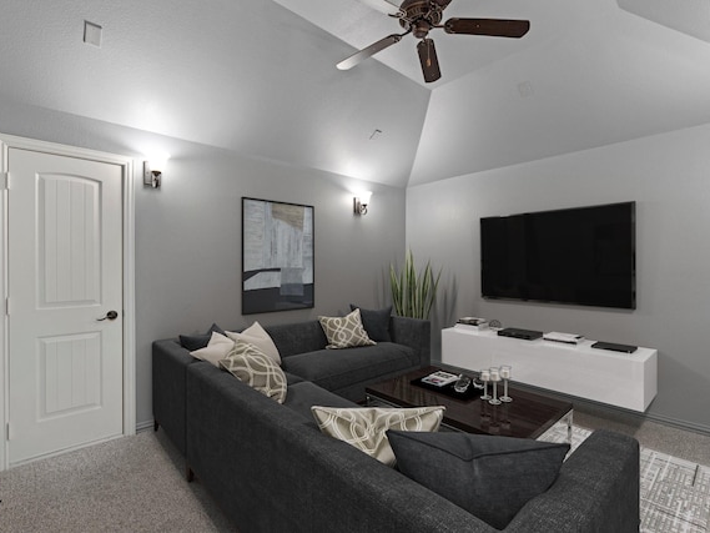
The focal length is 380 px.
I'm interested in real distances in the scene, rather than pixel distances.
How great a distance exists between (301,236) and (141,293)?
5.33ft

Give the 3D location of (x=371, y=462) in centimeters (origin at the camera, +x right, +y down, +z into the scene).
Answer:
(5, 59, 114)

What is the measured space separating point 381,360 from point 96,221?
8.56 ft

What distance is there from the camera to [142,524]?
1958 millimetres

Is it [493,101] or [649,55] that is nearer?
[649,55]

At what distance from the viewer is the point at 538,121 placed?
138 inches

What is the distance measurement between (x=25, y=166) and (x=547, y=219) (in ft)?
14.3

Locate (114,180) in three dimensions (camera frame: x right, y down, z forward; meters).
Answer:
(-1.85, -0.66, 2.93)

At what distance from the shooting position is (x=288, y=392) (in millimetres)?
2528

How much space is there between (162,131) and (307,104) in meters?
1.24

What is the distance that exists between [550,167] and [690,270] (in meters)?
1.50

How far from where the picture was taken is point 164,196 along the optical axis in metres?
3.18

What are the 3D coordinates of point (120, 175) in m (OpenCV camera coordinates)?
(-1.82, -0.71, 2.97)

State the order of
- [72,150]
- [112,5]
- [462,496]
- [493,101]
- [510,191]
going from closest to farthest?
[462,496], [112,5], [72,150], [493,101], [510,191]

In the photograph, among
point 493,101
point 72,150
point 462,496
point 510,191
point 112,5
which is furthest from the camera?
point 510,191

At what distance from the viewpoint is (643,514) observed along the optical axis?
199cm

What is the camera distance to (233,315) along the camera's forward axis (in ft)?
11.9

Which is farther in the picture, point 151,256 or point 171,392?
point 151,256

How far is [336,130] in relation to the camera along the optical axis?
380cm

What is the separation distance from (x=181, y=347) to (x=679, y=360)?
3974 mm

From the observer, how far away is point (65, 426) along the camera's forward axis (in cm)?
275

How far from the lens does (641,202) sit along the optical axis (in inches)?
127

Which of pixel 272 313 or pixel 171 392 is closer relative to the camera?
pixel 171 392
